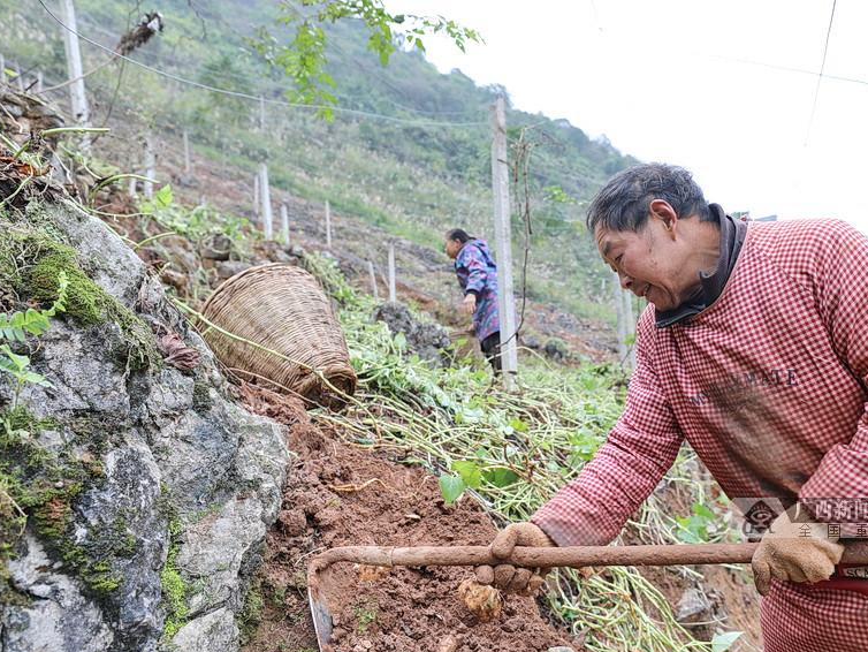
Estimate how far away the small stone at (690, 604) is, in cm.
250.2
